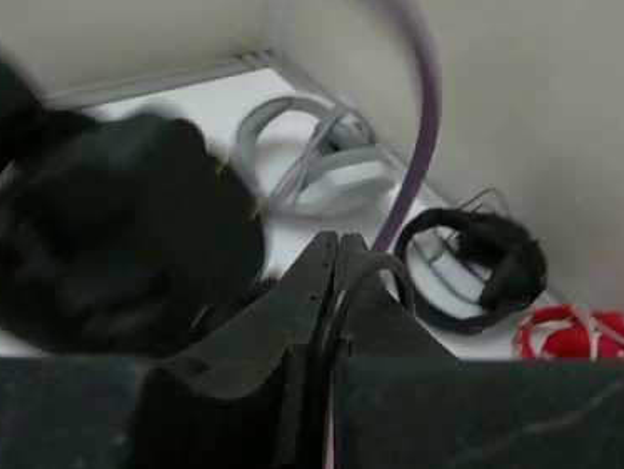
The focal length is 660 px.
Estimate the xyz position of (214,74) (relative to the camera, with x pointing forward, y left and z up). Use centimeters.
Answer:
(100.1, 15.0, 24.7)

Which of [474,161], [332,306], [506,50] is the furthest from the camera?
[474,161]

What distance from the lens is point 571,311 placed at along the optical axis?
28.70 inches

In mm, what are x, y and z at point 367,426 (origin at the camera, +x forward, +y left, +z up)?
(33, -3, -9)

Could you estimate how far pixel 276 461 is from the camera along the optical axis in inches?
2.23

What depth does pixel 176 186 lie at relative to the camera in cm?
21.0

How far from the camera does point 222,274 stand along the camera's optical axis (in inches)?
8.61

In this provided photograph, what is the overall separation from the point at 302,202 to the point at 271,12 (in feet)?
1.478

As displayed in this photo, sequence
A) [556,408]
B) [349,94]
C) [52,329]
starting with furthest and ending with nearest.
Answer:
1. [349,94]
2. [52,329]
3. [556,408]

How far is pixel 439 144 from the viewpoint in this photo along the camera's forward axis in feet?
2.907

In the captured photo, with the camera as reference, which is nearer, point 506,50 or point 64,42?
point 506,50

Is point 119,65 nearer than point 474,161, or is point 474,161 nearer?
point 474,161

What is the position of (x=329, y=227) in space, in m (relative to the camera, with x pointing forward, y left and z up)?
(0.804, -0.022, 0.009)

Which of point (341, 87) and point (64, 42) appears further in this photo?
point (341, 87)

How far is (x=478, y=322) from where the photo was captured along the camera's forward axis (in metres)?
0.711

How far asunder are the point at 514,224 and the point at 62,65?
2.076ft

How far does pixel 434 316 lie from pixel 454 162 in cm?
25.3

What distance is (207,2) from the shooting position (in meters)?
0.972

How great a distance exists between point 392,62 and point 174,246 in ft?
2.484

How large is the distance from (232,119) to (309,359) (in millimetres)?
858

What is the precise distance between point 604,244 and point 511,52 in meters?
0.249

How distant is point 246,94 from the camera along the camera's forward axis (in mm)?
960

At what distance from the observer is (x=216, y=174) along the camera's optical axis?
22.7cm
